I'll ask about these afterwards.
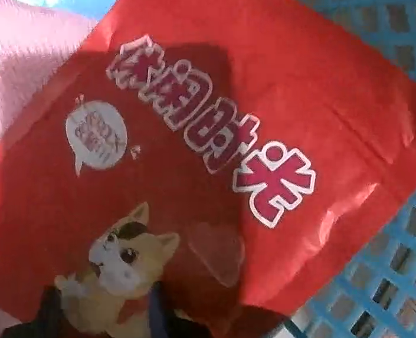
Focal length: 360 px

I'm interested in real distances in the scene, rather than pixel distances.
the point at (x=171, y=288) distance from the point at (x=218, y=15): 3.8 inches.
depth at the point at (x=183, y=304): 4.4 inches.
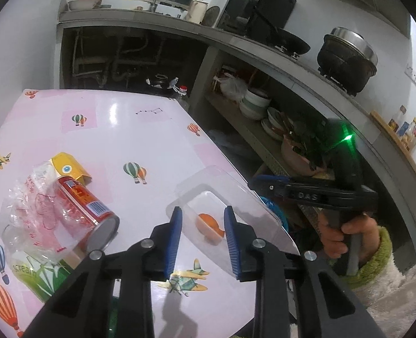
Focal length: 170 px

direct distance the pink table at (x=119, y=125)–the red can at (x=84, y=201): 9.7 inches.
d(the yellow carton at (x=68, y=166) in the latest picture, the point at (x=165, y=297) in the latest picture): 8.9 inches.
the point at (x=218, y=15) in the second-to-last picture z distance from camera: 4.8 inches.
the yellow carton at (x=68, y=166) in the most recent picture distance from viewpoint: 7.7 inches.
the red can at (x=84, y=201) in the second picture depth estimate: 5.8 inches.
